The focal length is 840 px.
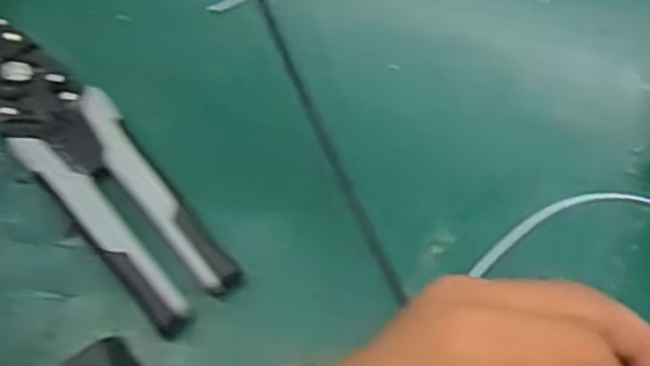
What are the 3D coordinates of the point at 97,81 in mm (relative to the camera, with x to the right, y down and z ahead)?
(-116, -52, 437)

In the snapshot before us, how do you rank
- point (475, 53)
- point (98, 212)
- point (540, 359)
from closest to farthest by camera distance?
1. point (540, 359)
2. point (98, 212)
3. point (475, 53)

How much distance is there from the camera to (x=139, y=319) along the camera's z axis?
39.0cm

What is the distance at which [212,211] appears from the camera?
42.0cm

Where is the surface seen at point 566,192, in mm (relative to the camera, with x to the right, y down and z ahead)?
(123, 5, 422)

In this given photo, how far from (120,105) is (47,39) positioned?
0.060m

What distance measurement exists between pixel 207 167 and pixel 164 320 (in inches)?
3.26

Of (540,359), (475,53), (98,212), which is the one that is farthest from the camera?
(475,53)

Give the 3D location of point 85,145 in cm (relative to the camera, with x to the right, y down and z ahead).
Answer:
(-11.6, -1.8, 41.6)

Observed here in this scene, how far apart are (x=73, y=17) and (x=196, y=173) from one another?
11.7cm

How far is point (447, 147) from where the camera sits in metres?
0.424

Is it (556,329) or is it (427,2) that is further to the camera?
(427,2)

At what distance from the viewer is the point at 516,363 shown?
26.5cm

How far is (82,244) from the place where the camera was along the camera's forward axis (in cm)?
41.4

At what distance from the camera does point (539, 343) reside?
26.8 cm

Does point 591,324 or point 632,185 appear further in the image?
point 632,185

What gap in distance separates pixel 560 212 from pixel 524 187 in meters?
0.023

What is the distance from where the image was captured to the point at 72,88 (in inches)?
17.07

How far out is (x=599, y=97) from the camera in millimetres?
439

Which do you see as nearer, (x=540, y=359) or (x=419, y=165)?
(x=540, y=359)

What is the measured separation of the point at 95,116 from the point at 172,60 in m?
0.051

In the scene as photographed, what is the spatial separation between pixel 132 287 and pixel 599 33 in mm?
279

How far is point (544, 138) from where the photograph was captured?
434mm
